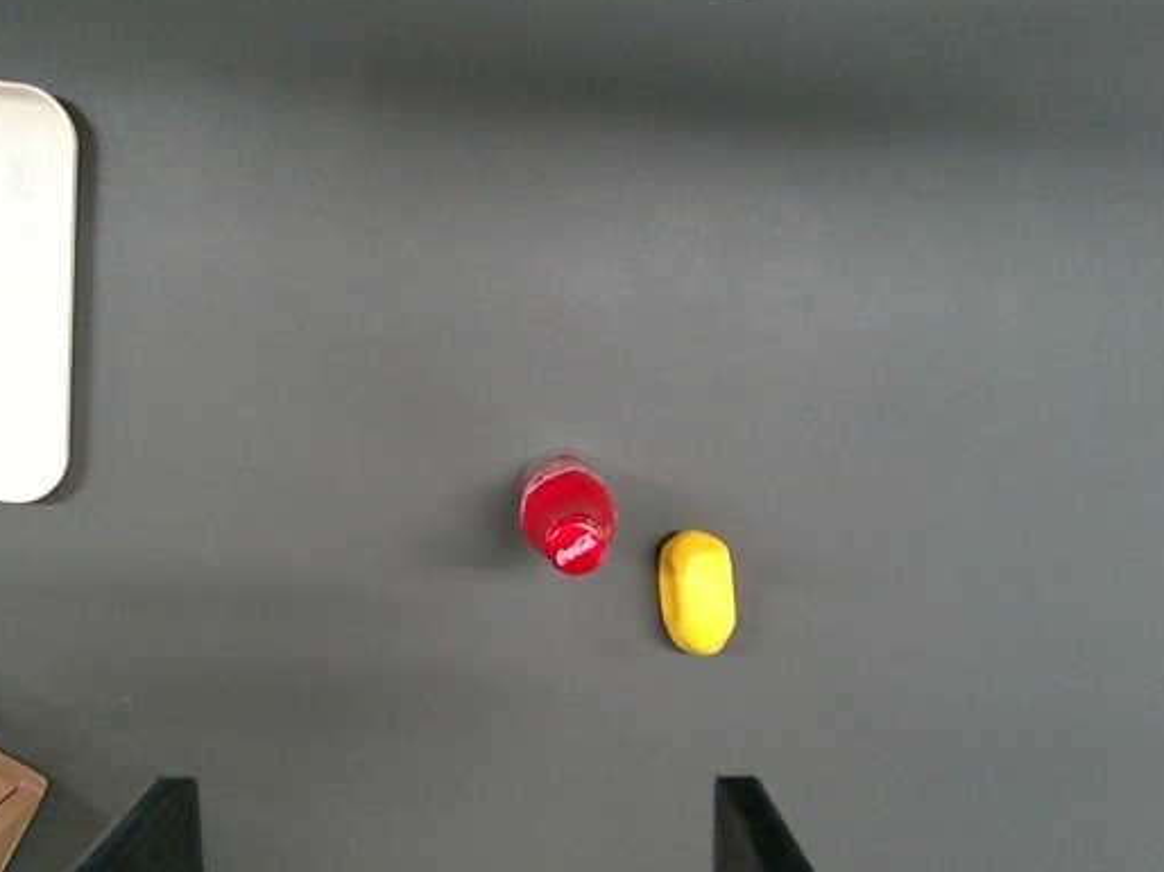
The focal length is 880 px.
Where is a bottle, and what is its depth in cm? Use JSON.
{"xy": [569, 515], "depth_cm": 41.7}
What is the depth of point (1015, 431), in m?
0.577
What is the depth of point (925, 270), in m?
0.563
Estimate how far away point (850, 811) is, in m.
0.617
